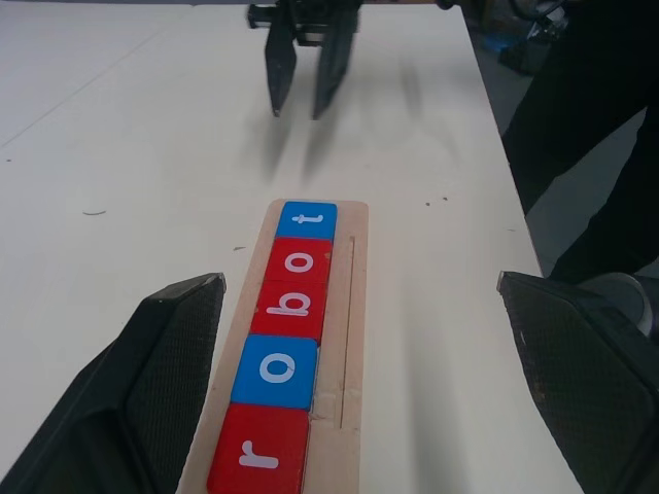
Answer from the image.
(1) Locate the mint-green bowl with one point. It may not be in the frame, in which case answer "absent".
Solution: absent
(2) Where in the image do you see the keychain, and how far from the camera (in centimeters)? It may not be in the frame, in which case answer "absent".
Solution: absent
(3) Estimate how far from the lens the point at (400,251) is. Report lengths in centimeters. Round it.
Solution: Around 24 cm.
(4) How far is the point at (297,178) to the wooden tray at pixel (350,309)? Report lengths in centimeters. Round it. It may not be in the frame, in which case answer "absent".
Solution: Around 12 cm.
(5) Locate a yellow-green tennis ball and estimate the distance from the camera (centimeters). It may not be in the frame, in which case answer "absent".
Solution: absent
